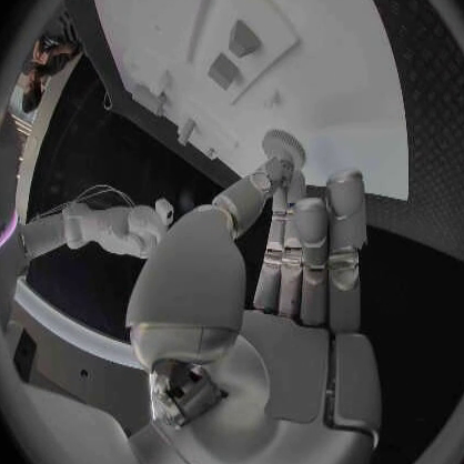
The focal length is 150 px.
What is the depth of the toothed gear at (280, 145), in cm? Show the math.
Actual size ≈ 5.6 cm
Edges: (263, 138), (304, 156)
Size in the image = √((304 − 263)² + (156 − 138)²) = 45 px
Depth = focal length × actual size / size in the image = 150 × 5.6 / 45 = 18.7 cm
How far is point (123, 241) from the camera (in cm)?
30.2
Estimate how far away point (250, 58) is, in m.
0.090
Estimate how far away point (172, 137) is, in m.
0.416
